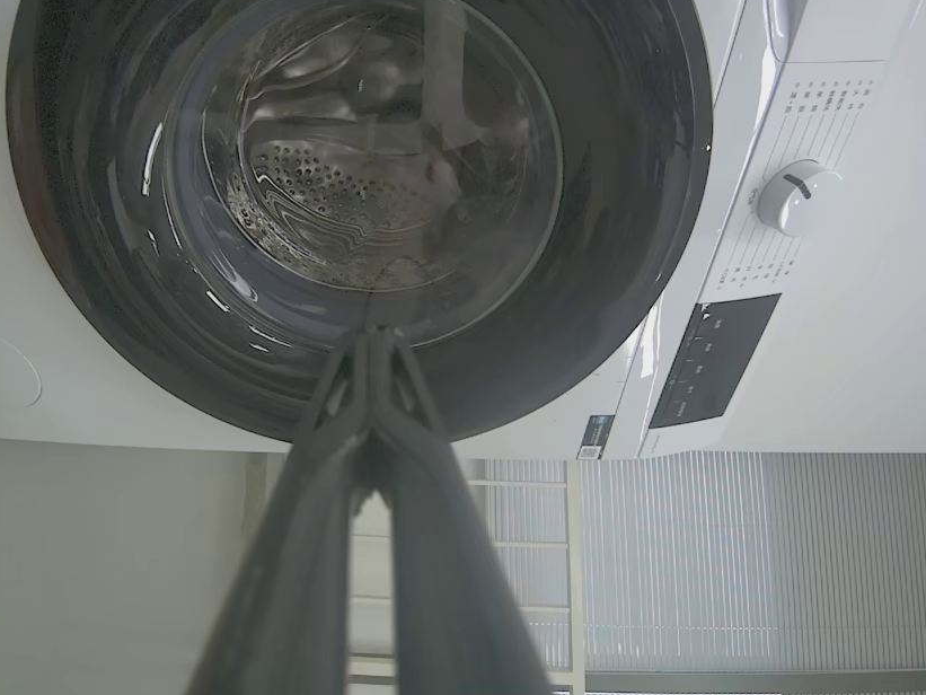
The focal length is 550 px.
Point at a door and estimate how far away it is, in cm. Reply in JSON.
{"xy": [93, 202], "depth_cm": 41.8}
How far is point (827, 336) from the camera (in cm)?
54.4
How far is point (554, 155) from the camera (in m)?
0.413
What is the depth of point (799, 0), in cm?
34.4
